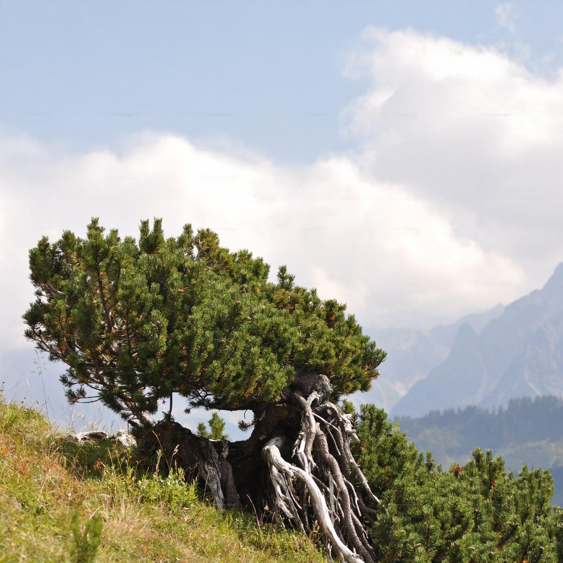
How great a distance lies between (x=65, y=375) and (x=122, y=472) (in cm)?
351

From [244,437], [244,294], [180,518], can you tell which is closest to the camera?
[180,518]

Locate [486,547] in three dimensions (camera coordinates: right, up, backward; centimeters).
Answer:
(347, -453, -1861)

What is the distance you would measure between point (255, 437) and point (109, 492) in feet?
21.4

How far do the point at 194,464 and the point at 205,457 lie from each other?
407 mm

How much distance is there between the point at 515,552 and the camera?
19.6m

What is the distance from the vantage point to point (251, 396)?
20.3 metres

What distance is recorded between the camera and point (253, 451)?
23234 mm

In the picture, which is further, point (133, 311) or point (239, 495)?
point (239, 495)

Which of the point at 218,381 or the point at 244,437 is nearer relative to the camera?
the point at 218,381

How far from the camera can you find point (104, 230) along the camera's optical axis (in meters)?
21.3

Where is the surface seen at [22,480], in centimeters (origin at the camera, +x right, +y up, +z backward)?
(-365, -280, -1542)

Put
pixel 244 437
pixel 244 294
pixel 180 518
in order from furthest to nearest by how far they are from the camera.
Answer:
pixel 244 437 > pixel 244 294 > pixel 180 518

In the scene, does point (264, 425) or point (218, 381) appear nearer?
point (218, 381)

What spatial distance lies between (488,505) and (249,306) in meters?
6.07

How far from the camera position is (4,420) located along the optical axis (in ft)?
74.0

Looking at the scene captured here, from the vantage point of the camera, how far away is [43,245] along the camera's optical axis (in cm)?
2137

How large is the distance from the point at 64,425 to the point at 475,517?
1008 centimetres

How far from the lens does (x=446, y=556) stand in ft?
59.4

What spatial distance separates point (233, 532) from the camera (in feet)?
58.3

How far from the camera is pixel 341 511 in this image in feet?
65.3

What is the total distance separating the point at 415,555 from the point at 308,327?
6.16 meters

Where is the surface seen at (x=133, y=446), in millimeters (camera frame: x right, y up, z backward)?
(-3111, -3472, -23078)
